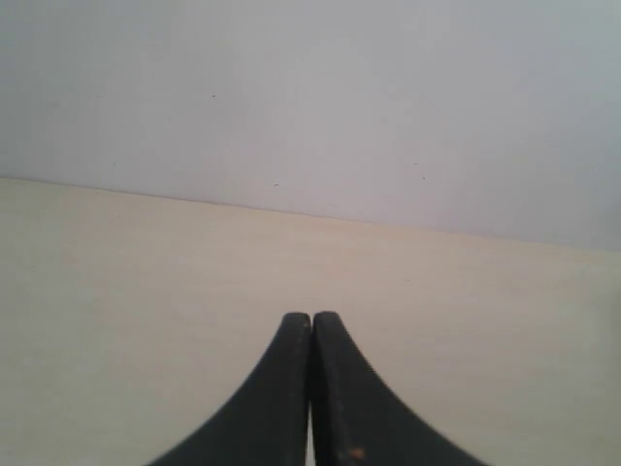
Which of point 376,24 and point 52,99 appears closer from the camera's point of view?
point 376,24

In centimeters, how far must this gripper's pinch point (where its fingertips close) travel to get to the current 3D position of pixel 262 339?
35.7

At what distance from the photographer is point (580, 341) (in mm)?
504

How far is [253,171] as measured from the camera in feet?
2.235

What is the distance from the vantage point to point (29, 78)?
2.116 feet

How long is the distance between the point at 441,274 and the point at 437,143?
17.2 centimetres

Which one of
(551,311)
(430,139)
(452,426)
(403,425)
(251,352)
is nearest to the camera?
(403,425)

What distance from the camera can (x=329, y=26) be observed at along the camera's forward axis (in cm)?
57.4

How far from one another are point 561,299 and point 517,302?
0.193ft

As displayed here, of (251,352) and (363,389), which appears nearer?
(363,389)

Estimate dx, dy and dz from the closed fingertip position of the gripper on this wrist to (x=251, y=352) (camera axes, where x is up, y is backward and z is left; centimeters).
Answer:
(-9.7, -32.6, 5.3)

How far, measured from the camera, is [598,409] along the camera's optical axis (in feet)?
1.391

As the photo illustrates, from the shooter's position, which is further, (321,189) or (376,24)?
(321,189)

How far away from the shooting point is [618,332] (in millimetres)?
524

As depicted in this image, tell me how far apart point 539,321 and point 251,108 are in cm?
43.0

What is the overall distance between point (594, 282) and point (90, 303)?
0.593 m

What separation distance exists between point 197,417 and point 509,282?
405mm

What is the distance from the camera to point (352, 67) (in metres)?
0.595

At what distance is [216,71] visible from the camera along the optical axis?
2.016 feet

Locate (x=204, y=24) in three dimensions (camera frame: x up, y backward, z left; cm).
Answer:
(23.1, -58.9, 12.8)

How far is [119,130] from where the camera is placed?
0.670 meters

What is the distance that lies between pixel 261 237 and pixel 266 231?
19 mm

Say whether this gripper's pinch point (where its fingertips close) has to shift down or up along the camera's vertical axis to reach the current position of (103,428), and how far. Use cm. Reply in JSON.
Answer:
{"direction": "down", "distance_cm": 13.0}

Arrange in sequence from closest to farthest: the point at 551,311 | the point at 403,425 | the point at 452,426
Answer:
the point at 403,425, the point at 452,426, the point at 551,311

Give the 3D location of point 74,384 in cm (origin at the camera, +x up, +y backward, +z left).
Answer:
(-14.1, -39.9, 19.4)

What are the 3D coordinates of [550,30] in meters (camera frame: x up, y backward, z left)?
(0.209, -0.551, -0.275)

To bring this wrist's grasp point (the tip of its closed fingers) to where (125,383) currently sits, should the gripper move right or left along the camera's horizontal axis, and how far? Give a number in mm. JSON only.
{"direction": "left", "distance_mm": 153}
